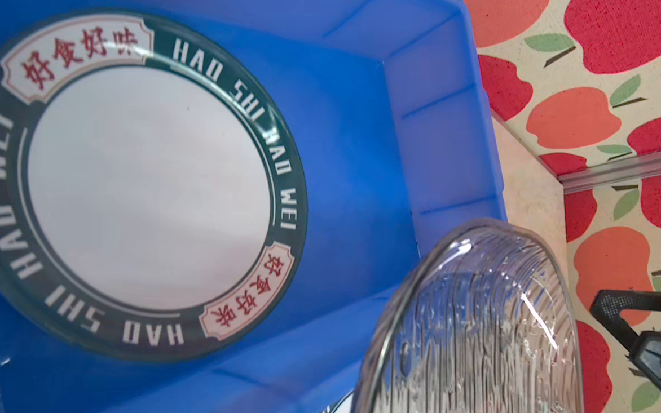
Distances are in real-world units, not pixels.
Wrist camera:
The Euclidean distance from pixel (604, 76) to pixel (54, 381) measures 28 inches.
Comparing the round white dark-rimmed plate near (133, 185) with pixel (54, 381), the nearer to the camera is pixel (54, 381).
The round white dark-rimmed plate near (133, 185) and pixel (631, 260) sit about 34 inches from each other.
From pixel (17, 156) to pixel (636, 237) it is 36 inches.
The depth of pixel (631, 260) is 28 inches.
